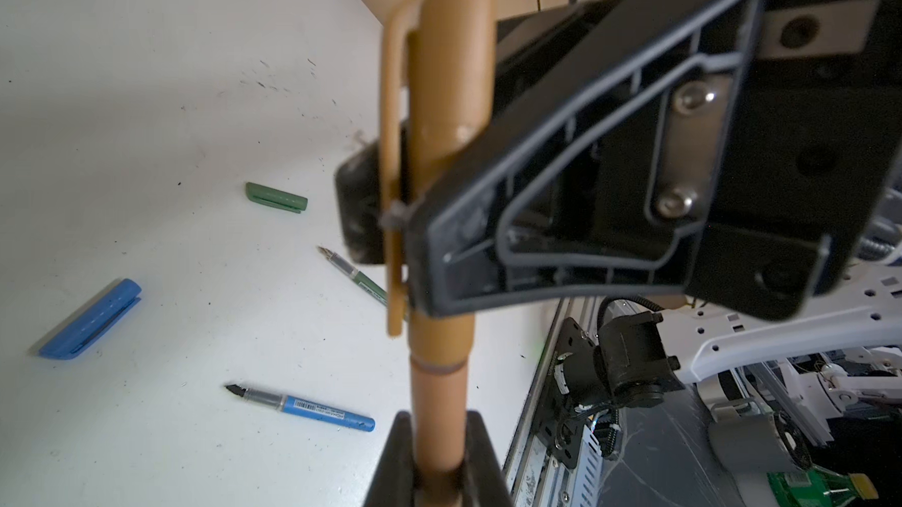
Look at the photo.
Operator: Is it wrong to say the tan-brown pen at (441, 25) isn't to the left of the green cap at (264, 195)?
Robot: no
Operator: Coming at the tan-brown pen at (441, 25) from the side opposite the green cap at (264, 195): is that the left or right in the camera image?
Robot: right
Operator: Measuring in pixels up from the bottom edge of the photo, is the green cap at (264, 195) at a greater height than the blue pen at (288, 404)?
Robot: yes
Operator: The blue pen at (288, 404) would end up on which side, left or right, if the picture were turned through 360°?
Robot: left
